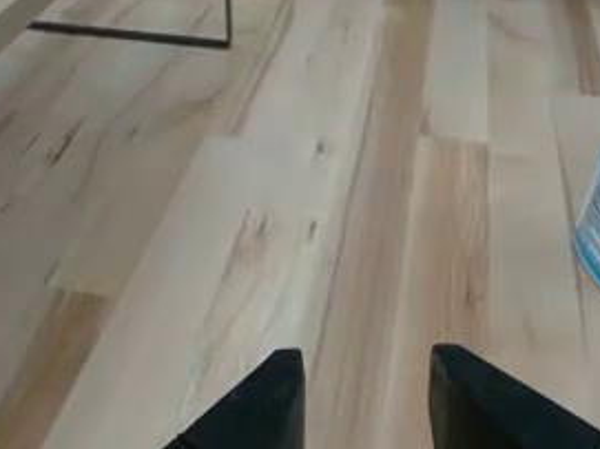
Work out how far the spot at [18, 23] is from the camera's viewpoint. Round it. 25 cm.
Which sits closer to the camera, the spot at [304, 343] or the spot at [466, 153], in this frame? The spot at [304, 343].
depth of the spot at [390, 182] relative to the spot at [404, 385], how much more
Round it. 12 cm.
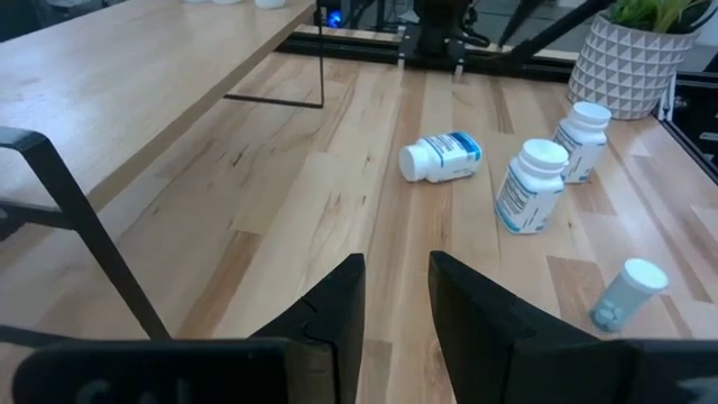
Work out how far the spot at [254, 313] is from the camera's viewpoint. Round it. 28 cm.
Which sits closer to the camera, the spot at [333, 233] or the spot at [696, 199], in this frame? The spot at [333, 233].
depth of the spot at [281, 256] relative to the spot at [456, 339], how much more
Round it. 25 cm.
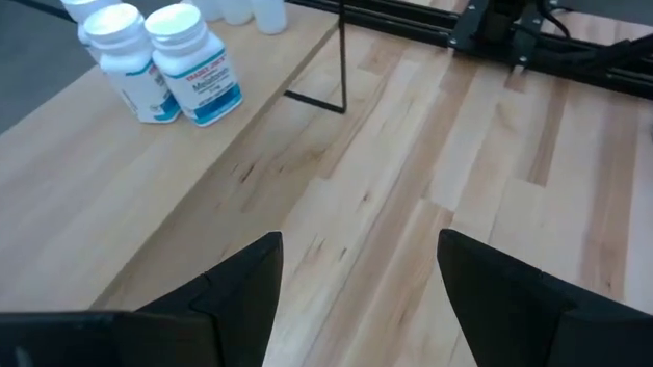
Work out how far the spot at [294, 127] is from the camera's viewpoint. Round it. 49 cm.
